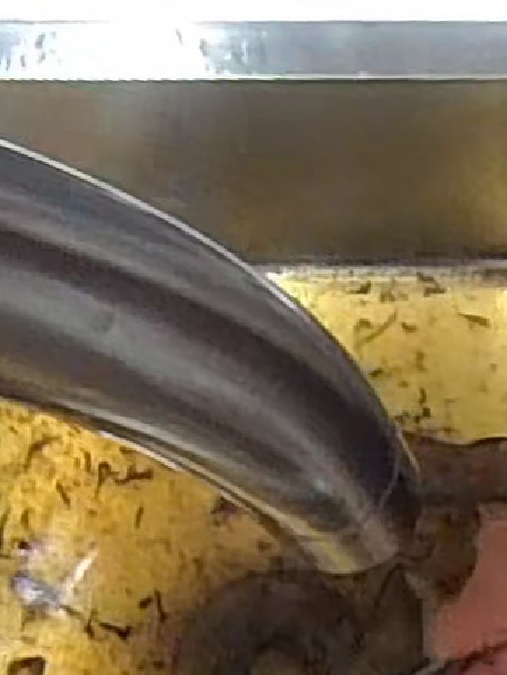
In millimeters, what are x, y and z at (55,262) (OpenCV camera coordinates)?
(-18, -7, 101)

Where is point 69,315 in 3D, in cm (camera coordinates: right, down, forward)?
(-1.7, -0.2, 10.1)

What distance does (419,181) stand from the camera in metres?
0.64

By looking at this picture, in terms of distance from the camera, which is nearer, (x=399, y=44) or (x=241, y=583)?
(x=399, y=44)

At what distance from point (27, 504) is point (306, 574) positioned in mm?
163

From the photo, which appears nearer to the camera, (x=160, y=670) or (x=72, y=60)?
(x=72, y=60)

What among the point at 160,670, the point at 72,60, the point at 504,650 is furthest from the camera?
the point at 160,670

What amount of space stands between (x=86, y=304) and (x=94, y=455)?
0.56m

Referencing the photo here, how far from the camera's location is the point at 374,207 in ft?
2.19

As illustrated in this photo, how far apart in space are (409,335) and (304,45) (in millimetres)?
249

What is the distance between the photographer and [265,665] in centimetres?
62.8

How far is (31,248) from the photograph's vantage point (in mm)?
100

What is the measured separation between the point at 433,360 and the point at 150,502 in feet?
0.66

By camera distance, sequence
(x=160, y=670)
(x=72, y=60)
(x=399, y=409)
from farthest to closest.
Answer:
(x=399, y=409) → (x=160, y=670) → (x=72, y=60)

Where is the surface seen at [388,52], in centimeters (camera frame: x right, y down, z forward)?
(6.6, -13.8, 52.3)

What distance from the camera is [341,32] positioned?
522 millimetres

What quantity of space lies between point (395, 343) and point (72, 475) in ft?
0.72

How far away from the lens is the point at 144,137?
1.822 ft

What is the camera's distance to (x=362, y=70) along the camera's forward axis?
1.698 feet

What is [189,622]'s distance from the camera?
2.063 feet

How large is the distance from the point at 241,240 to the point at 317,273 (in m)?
0.06

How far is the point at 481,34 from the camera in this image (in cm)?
53.4
